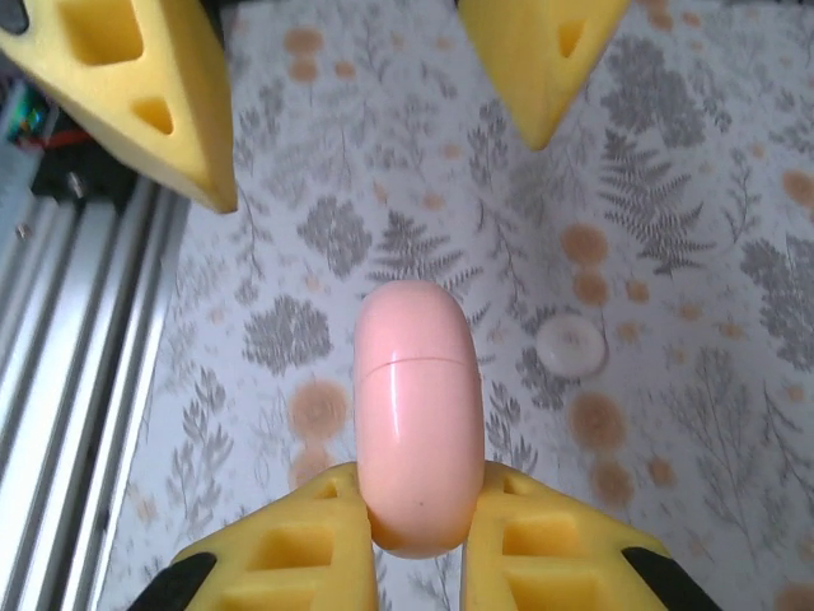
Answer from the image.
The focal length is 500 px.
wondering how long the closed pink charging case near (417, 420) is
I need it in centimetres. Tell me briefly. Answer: Measured end to end, the closed pink charging case near (417, 420) is approximately 4.3 cm.
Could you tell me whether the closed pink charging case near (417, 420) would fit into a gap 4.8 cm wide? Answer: yes
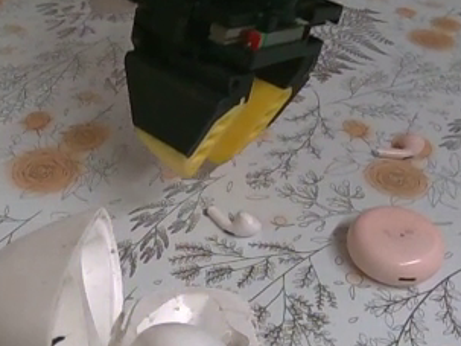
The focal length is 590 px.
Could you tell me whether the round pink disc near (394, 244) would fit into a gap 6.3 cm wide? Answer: yes
